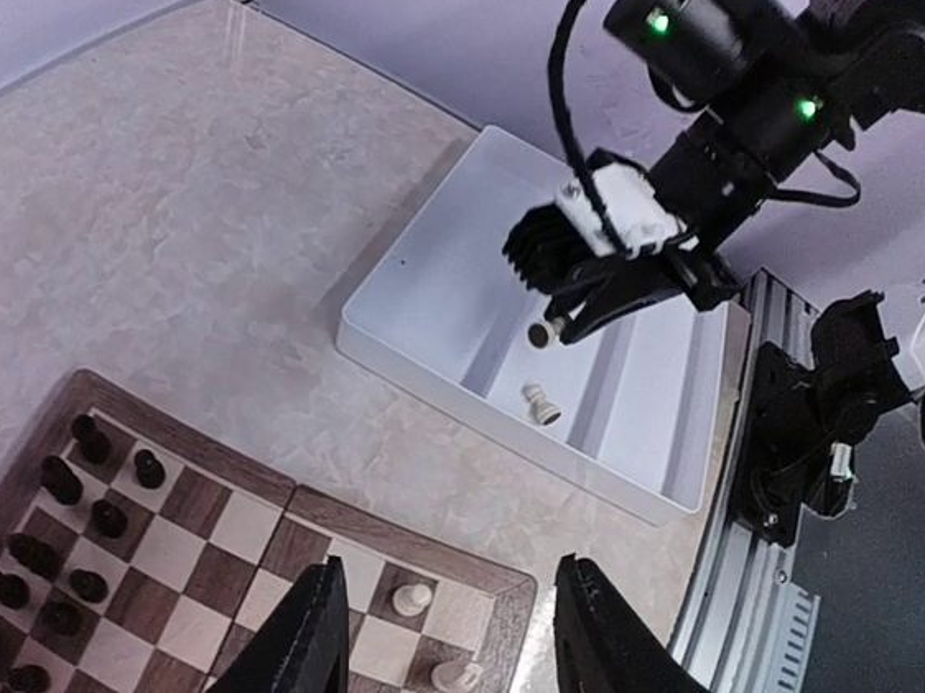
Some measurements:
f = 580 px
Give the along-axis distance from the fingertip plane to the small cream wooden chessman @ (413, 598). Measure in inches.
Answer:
Roughly 4.2in ahead of the tips.
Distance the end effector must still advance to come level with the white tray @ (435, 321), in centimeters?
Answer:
29.8cm along the approach axis.
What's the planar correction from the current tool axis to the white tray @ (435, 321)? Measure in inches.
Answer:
The gripper should go 0.2in left and 4.2in down.
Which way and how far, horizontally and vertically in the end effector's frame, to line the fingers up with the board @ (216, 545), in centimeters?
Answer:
Move 11.3cm left and 13.6cm down.
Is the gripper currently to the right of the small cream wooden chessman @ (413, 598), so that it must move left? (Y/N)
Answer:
Y.
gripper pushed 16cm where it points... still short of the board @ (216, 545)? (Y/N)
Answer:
N.
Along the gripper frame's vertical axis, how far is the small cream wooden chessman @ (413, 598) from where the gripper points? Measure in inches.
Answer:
It's 6.2in down in the gripper's frame.
